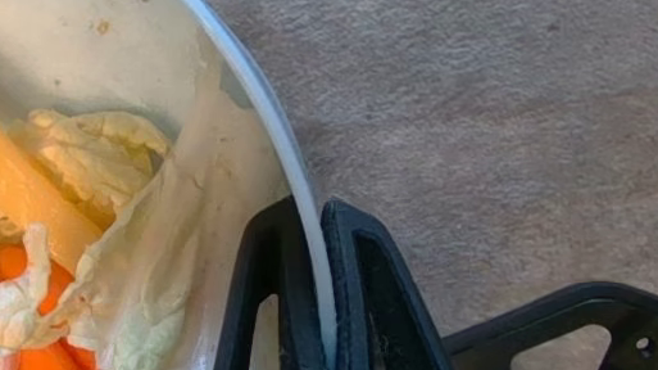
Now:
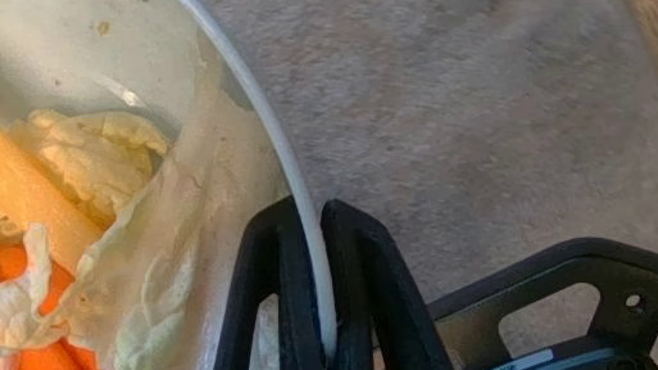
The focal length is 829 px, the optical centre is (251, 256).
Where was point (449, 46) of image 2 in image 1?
[653, 271]
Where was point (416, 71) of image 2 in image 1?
[613, 281]
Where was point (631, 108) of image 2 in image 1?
out of view
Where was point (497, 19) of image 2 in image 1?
out of view
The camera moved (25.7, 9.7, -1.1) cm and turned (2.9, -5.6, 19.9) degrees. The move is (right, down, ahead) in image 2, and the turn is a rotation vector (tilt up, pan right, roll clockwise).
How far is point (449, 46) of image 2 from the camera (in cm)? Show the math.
Same point in image 1: (653, 271)
Lens distortion: small
Corrected for the turn = (653, 271) rotated by (-2.9, 5.6, -19.9) degrees = (743, 155)
Parallax in x = 743 - 449 = 294 px
Pixels from centre = 743 - 251 = 492 px
Depth = (focal length × move right - pixels from centre × move ahead) / parallax = (829 × 25.7 - 492 × (-1.1)) / 294 = (21305.3 - (-541.2)) / 294 = 21846.5 / 294 = 74.3 cm
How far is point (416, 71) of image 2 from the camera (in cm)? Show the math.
Same point in image 1: (613, 281)
Lens distortion: small
Corrected for the turn = (613, 281) rotated by (-2.9, 5.6, -19.9) degrees = (705, 179)
Parallax in x = 705 - 416 = 289 px
Pixels from centre = 705 - 251 = 454 px
Depth = (focal length × move right - pixels from centre × move ahead) / parallax = (829 × 25.7 - 454 × (-1.1)) / 289 = (21305.3 - (-499.4)) / 289 = 21804.7 / 289 = 75.4 cm
